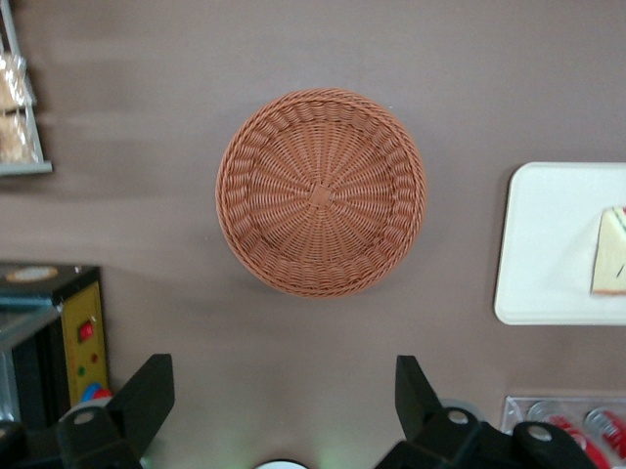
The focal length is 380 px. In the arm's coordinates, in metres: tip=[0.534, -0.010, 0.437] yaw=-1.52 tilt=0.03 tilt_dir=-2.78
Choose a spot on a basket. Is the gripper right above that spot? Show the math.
Basket: at (321, 191)
Spot straight below the gripper: (303, 219)
Error right in the picture ≈ 0.027 m
Error up in the picture ≈ 0.042 m
Picture right, in the arm's axes = (cos(yaw), sin(yaw)) = (cos(-1.52), sin(-1.52)) = (0.051, -0.999)
Picture up, in the arm's axes = (-sin(yaw), cos(yaw)) = (0.999, 0.051)
Move = error right × picture right + error up × picture up = 0.027 × (0.051, -0.999) + 0.042 × (0.999, 0.051) = (0.043, -0.025) m
Target = tip + move = (0.534, -0.010) + (0.043, -0.025) = (0.577, -0.035) m
Length of the move = √(0.043² + (-0.025)²) = 0.050 m
Lined up (within 0.02 m)? 0.050 ≥ 0.02, so no
